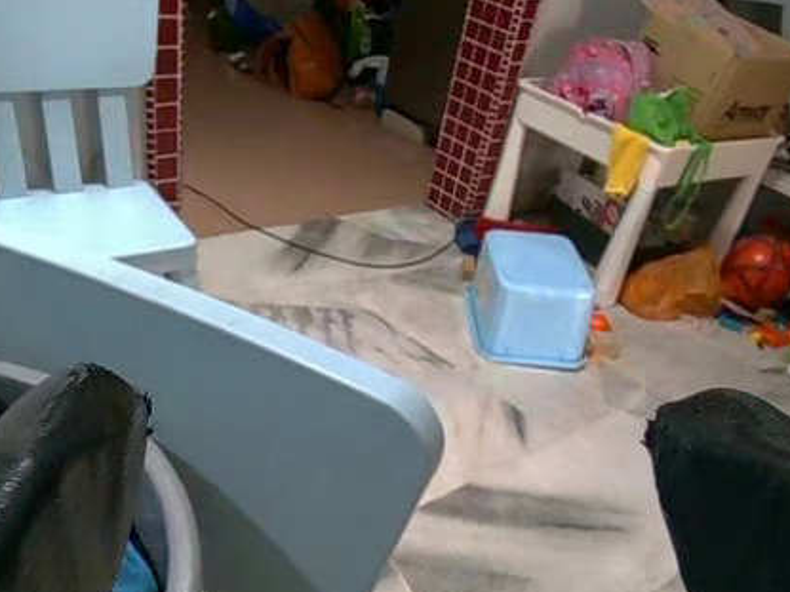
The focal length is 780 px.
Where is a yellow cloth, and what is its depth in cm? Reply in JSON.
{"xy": [631, 145], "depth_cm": 168.1}
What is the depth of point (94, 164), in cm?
140.6
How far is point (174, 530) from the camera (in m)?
0.37
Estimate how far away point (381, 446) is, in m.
0.40
